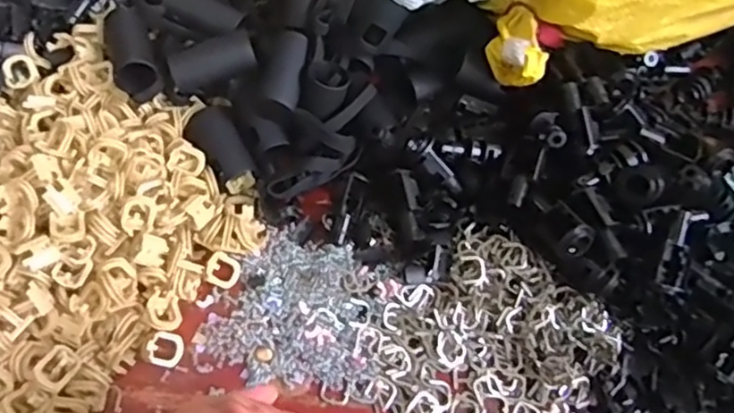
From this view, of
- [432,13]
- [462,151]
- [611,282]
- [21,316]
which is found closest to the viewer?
[21,316]

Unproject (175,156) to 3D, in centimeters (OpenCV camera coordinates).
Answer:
(-14.0, -3.6, 45.8)

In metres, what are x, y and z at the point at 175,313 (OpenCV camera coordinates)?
(-0.130, 0.072, 0.427)

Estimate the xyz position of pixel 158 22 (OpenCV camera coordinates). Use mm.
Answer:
(-159, -139, 476)

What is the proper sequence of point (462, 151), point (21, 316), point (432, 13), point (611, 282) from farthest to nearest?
point (432, 13) > point (462, 151) > point (611, 282) > point (21, 316)

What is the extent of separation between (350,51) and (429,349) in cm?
23.2

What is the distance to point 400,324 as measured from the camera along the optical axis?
448 millimetres

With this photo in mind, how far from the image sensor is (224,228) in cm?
44.6

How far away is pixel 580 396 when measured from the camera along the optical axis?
44.2 cm

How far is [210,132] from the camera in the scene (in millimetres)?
470

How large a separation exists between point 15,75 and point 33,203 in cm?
11.7

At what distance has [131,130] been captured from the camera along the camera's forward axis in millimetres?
455

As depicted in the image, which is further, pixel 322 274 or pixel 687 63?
pixel 687 63

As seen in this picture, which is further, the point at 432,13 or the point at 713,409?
the point at 432,13

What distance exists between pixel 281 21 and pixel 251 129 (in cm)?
9.1

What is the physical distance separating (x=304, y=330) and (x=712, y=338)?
26.9 cm

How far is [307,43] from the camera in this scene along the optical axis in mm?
465

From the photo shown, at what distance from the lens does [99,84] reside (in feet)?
1.530

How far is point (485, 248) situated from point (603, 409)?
0.131 meters

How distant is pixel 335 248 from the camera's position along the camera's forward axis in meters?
0.461

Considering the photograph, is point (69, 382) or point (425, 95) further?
point (425, 95)

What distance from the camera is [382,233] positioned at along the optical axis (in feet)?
1.551

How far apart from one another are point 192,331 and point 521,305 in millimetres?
226
